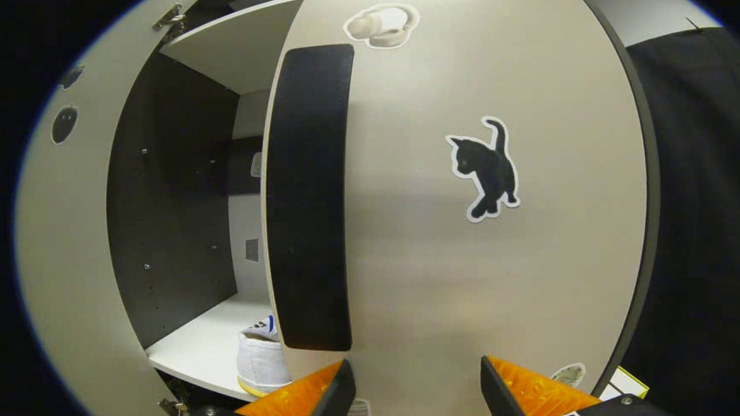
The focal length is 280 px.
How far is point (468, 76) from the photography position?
0.13 m

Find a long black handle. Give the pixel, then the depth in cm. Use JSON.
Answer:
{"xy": [307, 196], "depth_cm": 10.4}

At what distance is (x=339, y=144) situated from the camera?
4.04 inches

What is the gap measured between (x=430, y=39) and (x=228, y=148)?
0.48m

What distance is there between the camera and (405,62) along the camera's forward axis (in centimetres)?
13.3

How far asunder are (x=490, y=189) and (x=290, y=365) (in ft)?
0.57

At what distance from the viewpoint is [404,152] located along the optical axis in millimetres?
134

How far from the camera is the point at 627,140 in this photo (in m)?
0.12

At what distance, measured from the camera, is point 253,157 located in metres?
0.51

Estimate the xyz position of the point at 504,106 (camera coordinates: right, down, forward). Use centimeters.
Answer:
(7.3, -6.8, 13.0)

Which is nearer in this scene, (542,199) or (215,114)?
(542,199)

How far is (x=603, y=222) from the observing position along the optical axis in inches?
4.96

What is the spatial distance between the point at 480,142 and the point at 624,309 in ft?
0.61

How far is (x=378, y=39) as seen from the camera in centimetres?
13.4

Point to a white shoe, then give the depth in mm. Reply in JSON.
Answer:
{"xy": [261, 360], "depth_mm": 176}

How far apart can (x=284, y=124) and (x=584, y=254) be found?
184 mm

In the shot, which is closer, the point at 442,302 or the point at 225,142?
the point at 442,302

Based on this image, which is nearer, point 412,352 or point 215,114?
point 412,352

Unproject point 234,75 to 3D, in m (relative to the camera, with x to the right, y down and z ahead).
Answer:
(-0.252, -0.274, 0.385)
